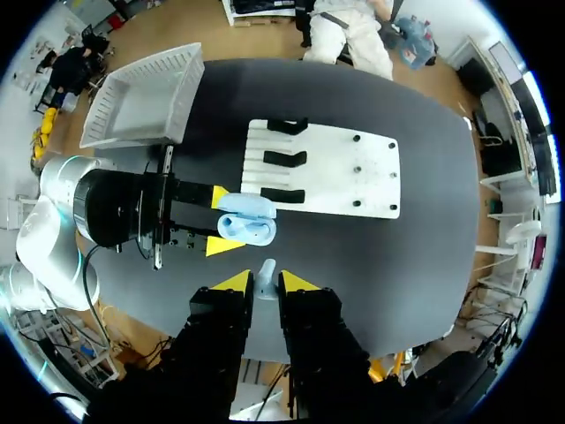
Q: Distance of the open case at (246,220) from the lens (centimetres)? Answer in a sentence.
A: The depth of the open case at (246,220) is 15.4cm.
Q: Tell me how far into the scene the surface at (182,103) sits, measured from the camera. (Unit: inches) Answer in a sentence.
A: In camera coordinates, the surface at (182,103) has a depth of 11.5in.
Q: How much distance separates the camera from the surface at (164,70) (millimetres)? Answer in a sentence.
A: Looking through the camera, the surface at (164,70) is about 327mm away.
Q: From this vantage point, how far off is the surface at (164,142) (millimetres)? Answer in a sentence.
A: Looking through the camera, the surface at (164,142) is about 320mm away.
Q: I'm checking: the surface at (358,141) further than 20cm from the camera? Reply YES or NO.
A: YES
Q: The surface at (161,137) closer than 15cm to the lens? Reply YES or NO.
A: NO
